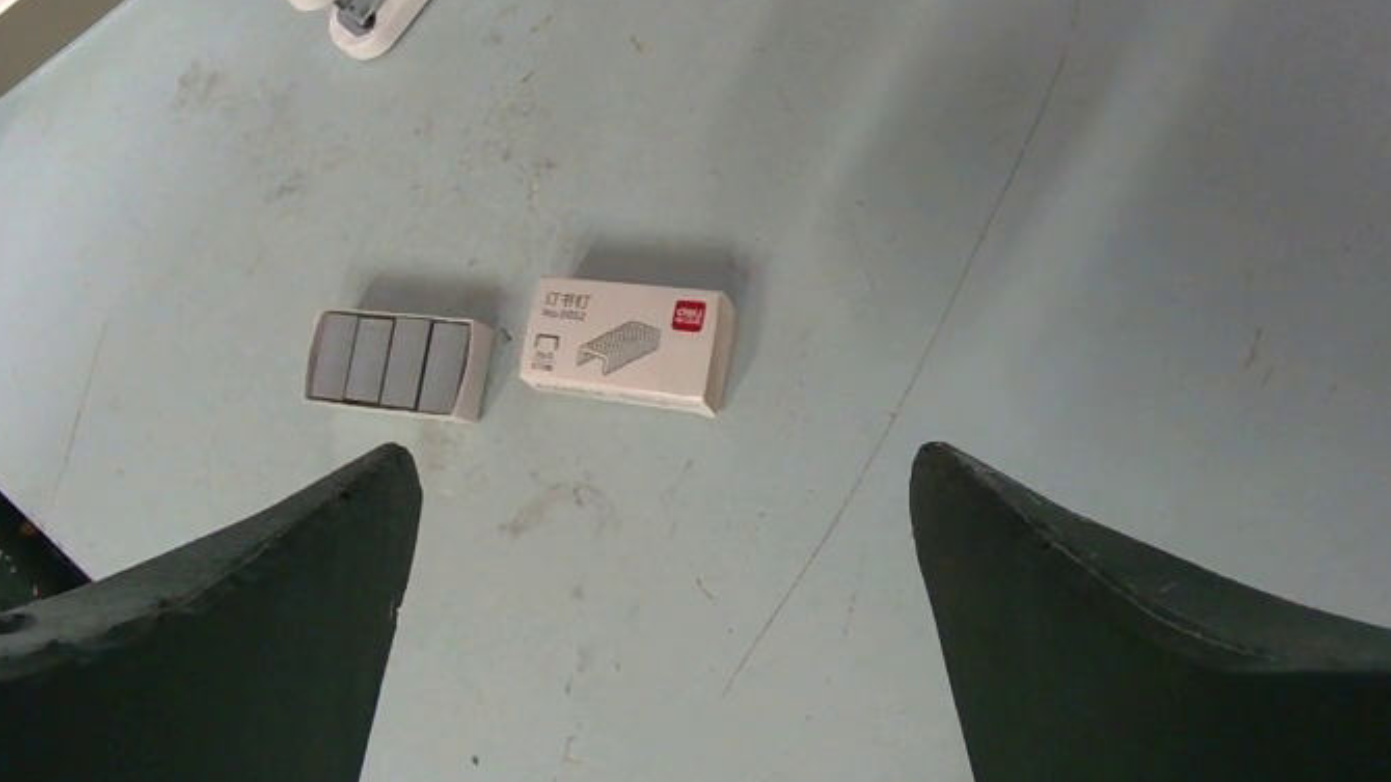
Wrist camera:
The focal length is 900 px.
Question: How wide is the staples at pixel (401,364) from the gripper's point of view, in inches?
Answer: about 1.1 inches

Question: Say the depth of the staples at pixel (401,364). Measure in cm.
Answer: about 26.5 centimetres

